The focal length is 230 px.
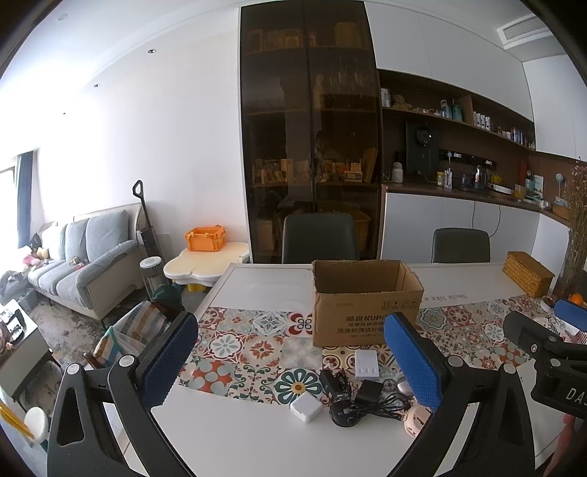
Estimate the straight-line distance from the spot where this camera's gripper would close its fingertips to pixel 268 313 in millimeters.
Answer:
499

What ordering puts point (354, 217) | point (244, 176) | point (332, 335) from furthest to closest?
point (354, 217)
point (244, 176)
point (332, 335)

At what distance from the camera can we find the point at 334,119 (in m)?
1.16

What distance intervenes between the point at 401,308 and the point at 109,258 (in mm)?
1982

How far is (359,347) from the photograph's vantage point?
1.529ft

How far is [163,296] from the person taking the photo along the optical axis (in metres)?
0.58

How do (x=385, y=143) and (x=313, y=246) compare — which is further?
(x=385, y=143)

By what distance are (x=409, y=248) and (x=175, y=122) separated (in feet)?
6.75

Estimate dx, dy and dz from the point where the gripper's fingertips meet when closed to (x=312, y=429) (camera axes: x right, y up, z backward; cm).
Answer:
(3.7, -26.9, -16.1)

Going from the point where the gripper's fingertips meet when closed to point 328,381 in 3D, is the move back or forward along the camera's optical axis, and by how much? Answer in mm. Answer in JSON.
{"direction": "forward", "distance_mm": 232}

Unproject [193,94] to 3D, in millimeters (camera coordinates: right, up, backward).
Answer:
(-819, 1299, -1432)

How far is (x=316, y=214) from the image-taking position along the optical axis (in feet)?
3.80

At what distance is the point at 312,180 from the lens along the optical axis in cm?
132.3

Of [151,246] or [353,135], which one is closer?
[353,135]

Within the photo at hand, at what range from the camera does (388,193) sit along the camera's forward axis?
1.16m

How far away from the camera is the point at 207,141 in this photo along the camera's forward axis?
5.188ft

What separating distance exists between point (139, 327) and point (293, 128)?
1247 millimetres

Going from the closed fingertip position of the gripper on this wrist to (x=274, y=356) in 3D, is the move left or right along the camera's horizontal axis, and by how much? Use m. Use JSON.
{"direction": "left", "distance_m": 0.037}

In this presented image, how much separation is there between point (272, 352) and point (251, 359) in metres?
0.05

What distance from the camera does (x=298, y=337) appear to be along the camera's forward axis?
1.683 ft

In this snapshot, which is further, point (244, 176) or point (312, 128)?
point (244, 176)

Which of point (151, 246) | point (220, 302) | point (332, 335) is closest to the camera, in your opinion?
point (332, 335)

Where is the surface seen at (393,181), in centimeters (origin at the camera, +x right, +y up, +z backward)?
(68.1, 45.3, -133.9)

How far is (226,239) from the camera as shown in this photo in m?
1.86

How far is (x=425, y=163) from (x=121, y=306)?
9.345ft

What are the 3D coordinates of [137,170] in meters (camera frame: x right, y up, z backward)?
(-1.493, 0.767, -1.721)

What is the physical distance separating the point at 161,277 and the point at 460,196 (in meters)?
2.12
